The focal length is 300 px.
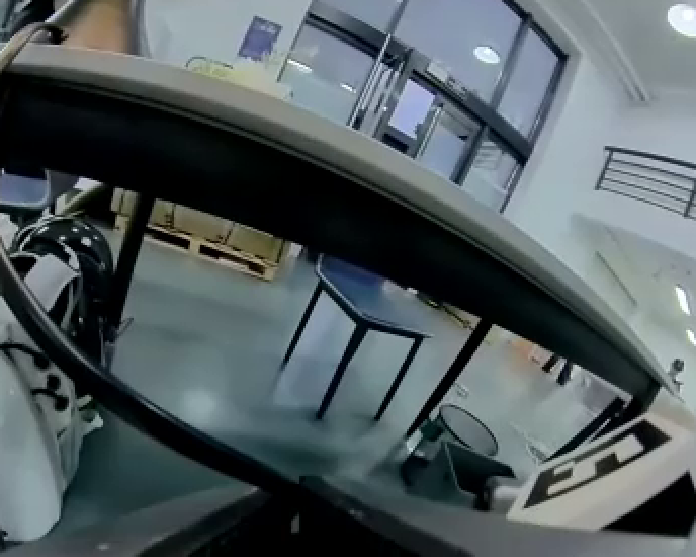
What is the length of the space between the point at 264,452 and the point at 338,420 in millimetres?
379

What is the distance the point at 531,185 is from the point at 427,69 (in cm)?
212.3

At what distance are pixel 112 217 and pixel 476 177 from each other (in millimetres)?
4345

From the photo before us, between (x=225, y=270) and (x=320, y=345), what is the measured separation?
87.8 cm

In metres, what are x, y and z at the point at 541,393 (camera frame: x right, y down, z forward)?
(2.131, 1.157, 2.984)

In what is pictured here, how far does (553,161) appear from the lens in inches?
157.52

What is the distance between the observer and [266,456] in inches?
29.76

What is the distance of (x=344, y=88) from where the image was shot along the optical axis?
10.792 ft

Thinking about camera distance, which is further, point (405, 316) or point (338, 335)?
point (338, 335)

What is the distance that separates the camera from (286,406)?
3.304ft

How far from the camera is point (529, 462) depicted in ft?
4.884

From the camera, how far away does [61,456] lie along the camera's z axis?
0.329 m

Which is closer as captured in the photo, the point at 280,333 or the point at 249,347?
the point at 249,347

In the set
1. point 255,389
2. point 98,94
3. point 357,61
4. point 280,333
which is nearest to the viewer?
point 98,94

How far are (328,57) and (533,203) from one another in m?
3.246

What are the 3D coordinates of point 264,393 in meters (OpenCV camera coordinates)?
(-0.295, 0.413, 1.011)

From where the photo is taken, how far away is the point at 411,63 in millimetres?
3359

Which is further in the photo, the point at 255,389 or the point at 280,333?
the point at 280,333

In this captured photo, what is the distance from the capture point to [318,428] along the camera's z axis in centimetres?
98.4

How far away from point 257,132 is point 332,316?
1946 mm

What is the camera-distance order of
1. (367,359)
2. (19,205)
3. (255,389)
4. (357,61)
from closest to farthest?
1. (19,205)
2. (255,389)
3. (367,359)
4. (357,61)

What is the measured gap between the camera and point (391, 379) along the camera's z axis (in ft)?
5.273

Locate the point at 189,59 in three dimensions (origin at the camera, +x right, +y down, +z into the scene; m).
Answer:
(-1.389, -2.155, 2.416)
